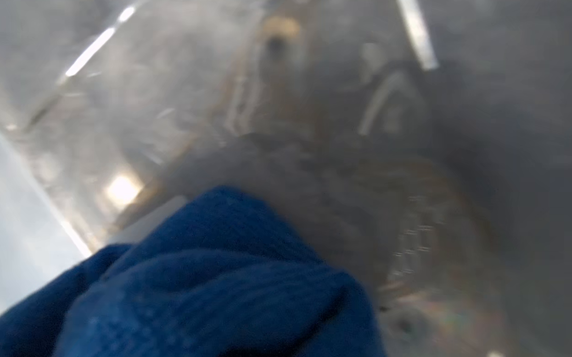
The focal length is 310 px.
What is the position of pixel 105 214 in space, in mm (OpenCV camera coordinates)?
(-57, 11, 88)

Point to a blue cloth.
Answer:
(192,333)

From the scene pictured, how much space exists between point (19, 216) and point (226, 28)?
9.4 cm

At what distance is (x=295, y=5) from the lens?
66 mm

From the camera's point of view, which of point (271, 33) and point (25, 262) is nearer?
point (271, 33)

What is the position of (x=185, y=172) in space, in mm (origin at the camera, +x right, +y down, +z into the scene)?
(-28, -2, 80)

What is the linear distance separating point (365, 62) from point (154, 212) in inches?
2.54

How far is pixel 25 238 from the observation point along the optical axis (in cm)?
9.4

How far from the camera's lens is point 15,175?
85mm

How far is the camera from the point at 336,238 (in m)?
0.083

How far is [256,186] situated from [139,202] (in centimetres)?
3.6

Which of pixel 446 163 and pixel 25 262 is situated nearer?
pixel 446 163

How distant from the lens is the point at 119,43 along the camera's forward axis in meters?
0.070

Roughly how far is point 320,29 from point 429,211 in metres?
0.044

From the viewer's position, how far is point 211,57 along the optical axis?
7.0cm

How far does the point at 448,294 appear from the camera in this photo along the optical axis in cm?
8.5

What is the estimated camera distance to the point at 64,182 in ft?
0.279
